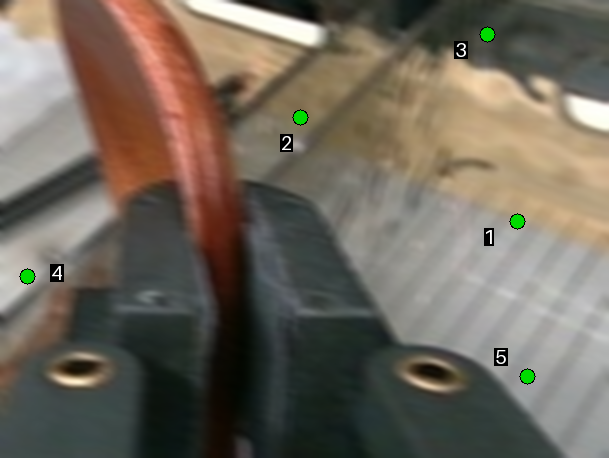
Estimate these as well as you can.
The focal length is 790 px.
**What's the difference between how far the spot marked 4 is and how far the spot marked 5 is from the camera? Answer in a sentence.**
It's 4.0 centimetres deeper.

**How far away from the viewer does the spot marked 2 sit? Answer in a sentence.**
I'd say 25.6 centimetres.

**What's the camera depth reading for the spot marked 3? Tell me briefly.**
Looks like 26.9 centimetres.

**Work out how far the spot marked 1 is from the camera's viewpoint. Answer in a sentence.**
I'd estimate 29.2 centimetres.

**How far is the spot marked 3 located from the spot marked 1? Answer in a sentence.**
I'd say 6.6 centimetres.

